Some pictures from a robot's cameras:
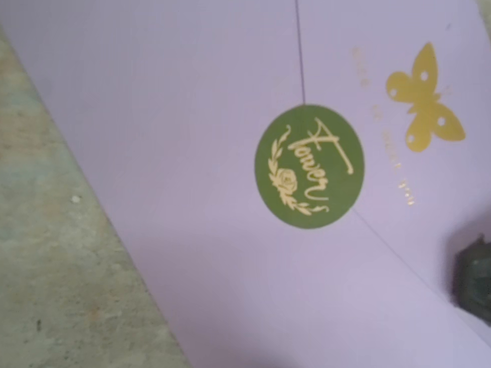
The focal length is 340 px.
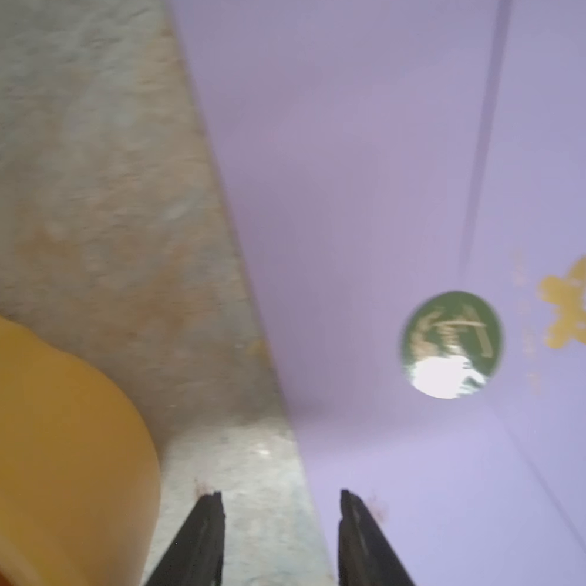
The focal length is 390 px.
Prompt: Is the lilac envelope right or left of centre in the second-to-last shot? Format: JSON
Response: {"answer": "left"}

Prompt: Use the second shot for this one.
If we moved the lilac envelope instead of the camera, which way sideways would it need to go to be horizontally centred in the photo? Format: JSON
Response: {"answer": "left"}

